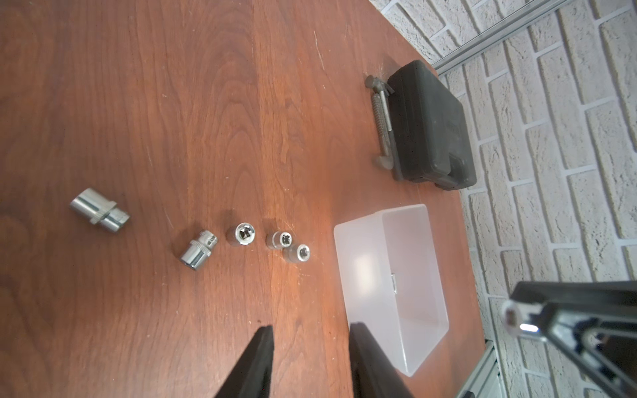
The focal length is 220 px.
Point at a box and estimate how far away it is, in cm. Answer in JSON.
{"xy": [365, 275], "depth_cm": 22.9}
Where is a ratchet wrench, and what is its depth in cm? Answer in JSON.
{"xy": [382, 116], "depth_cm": 38.0}
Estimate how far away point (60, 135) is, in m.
0.14
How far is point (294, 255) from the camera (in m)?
0.21
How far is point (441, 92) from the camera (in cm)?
42.3
